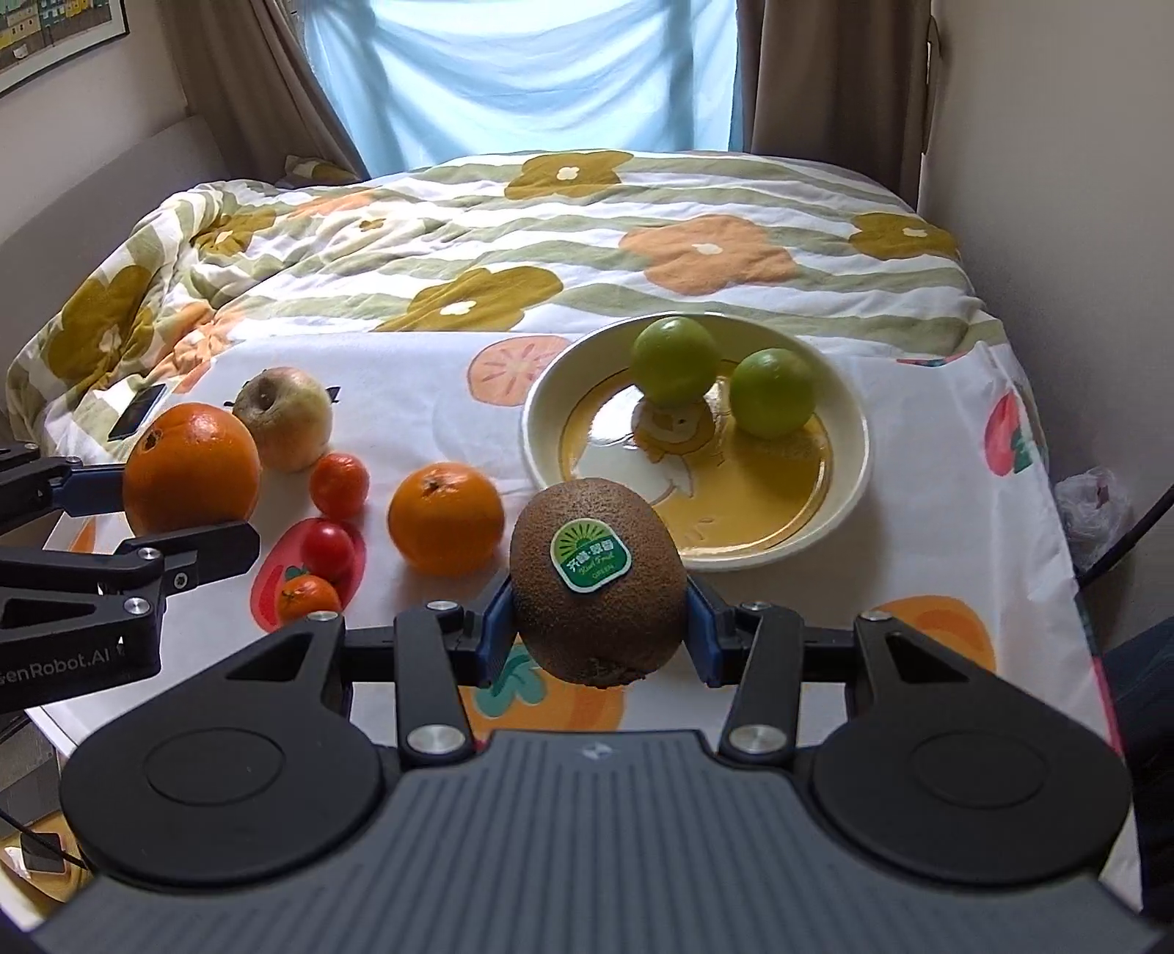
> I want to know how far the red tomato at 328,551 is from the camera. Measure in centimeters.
roughly 27.1 cm
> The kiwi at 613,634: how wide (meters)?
roughly 0.040 m
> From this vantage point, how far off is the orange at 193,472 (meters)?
roughly 0.137 m
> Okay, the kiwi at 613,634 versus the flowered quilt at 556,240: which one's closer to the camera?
the kiwi
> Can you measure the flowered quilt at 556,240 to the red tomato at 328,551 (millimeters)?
roughly 738 mm
